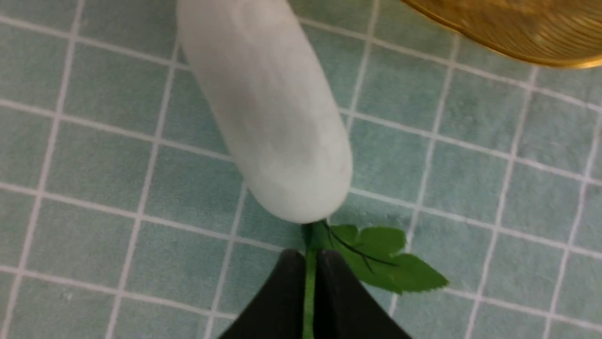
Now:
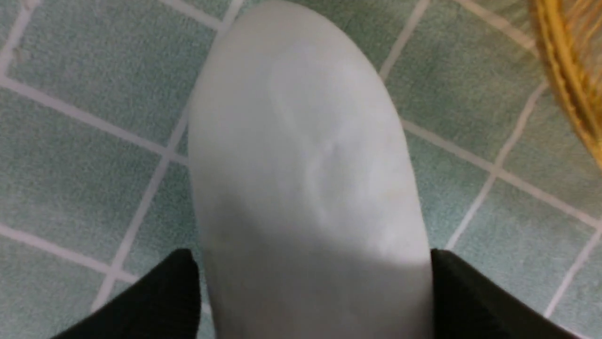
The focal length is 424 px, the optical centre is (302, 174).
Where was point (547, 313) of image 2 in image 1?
[435, 130]
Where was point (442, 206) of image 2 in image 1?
[342, 68]
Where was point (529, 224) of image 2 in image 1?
[403, 70]
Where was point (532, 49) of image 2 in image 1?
out of view
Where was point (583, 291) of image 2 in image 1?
[455, 109]
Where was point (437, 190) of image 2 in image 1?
[335, 58]
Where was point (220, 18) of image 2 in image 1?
out of view
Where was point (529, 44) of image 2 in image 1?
out of view
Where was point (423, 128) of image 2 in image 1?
[316, 21]
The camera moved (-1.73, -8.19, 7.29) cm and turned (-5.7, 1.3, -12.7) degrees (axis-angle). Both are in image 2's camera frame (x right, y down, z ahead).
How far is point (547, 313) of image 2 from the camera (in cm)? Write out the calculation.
Same point in image 1: (435, 130)
Lens distortion: small
Corrected for the turn = (435, 130) rotated by (5.7, -1.3, 12.7) degrees = (437, 117)
Disparity in y = 117 − 313 = -196 px
Pixels from centre = 117 − 174 = -57 px
Depth = (focal length × move down − pixels from centre × move ahead) / disparity = (424 × (-8.19) − (-57) × 7.29) / (-196) = (-3472.56 − (-415.53)) / (-196) = -3057.03 / (-196) = 15.6 cm
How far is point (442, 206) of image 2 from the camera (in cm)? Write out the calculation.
Same point in image 1: (342, 68)
Lens distortion: small
Corrected for the turn = (342, 68) rotated by (5.7, -1.3, 12.7) degrees = (361, 33)
Disparity in y = 33 − 206 = -173 px
Pixels from centre = 33 − 174 = -141 px
Depth = (focal length × move down − pixels from centre × move ahead) / disparity = (424 × (-8.19) − (-141) × 7.29) / (-173) = (-3472.56 − (-1027.89)) / (-173) = -2444.67 / (-173) = 14.1 cm
